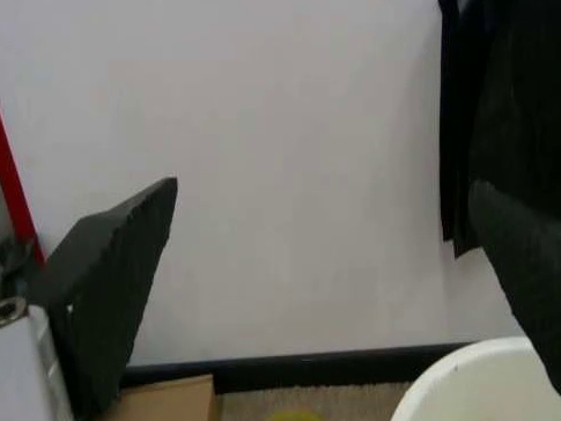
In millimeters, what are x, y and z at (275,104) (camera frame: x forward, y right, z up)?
(515, -4, 110)

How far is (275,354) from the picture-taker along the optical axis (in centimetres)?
65.3

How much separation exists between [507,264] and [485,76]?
0.41 metres

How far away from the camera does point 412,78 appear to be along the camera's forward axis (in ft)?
1.61

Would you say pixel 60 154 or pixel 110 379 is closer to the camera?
pixel 110 379

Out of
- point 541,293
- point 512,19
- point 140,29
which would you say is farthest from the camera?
point 140,29

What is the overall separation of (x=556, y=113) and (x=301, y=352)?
45.7cm

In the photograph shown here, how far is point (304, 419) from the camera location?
0.57 metres

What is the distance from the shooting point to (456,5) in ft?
1.40

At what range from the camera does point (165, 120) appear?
53.5cm

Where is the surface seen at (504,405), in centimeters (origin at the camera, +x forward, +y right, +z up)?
(30.5, 18.6, -12.0)

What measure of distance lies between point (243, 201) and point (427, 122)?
0.907ft

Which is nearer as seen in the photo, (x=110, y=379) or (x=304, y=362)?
(x=110, y=379)

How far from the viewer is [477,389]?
0.30m

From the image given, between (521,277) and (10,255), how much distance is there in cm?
68.5

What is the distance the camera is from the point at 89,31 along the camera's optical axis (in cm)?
50.3

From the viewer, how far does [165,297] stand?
0.63 metres

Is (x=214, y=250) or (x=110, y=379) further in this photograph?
(x=214, y=250)

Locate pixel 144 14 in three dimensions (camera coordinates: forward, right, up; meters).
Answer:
(0.490, -0.178, 0.194)

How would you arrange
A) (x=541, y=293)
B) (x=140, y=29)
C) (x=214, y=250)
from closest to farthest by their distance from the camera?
(x=541, y=293) < (x=140, y=29) < (x=214, y=250)

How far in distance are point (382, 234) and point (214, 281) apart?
27.2cm

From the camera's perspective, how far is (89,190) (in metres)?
0.58

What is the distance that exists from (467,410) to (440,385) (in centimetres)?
3.6
